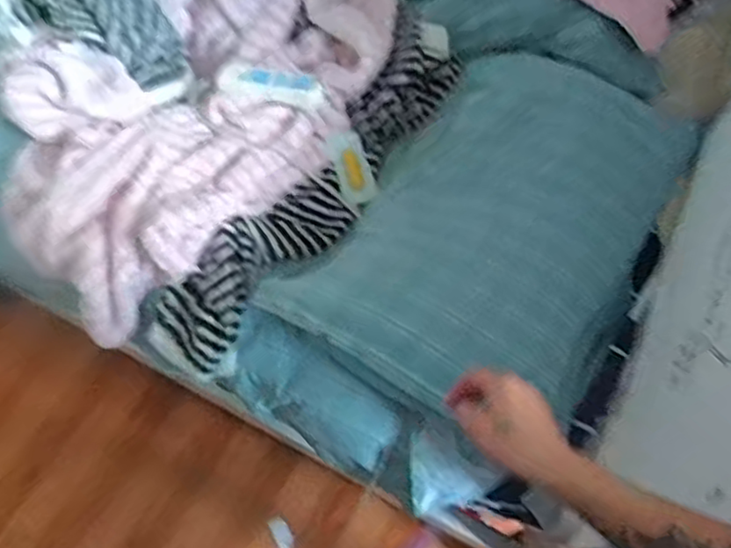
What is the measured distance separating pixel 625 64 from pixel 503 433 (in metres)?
0.747

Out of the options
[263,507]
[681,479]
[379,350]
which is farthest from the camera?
[263,507]

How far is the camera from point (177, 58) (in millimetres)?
1049

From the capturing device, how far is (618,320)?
36.45 inches

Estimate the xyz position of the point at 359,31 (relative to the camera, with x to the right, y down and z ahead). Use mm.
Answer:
(-9, -382, 1045)

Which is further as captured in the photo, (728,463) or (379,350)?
(379,350)

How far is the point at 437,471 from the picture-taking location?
870mm

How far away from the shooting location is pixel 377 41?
1.040 metres

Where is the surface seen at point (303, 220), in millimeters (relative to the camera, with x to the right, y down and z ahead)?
(-94, -81, 1009)

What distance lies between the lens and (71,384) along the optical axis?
140.9 centimetres

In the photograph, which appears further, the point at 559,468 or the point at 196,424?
the point at 196,424

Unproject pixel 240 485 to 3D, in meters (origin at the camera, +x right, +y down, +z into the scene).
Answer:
(-0.253, 0.426, 1.333)

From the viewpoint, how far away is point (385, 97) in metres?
1.040

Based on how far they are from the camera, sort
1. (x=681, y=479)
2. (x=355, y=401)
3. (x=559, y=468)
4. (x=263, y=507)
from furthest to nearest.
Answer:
(x=263, y=507) > (x=355, y=401) > (x=681, y=479) > (x=559, y=468)

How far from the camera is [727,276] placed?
74.5 cm

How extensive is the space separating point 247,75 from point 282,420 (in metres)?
0.538

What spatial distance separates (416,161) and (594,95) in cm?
29.9

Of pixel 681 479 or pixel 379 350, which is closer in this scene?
pixel 681 479

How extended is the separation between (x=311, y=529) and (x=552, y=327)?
712mm

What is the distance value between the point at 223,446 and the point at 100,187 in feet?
2.105

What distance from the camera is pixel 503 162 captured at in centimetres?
96.1

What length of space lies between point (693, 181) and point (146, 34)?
0.860m

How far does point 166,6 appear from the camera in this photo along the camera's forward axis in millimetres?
1104
